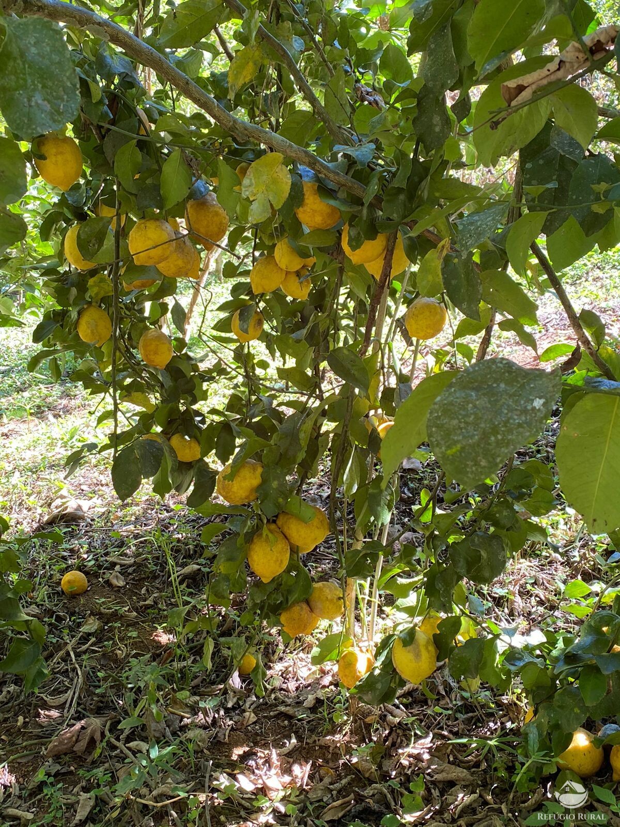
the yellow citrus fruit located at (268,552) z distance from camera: 1.11 meters.
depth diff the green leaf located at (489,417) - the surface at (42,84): -0.11 meters.
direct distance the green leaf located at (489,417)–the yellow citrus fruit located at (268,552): 0.61 meters.
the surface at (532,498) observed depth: 1.17 meters.
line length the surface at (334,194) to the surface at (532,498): 0.48 meters.
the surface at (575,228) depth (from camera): 0.86 meters.
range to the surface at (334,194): 0.99 meters.
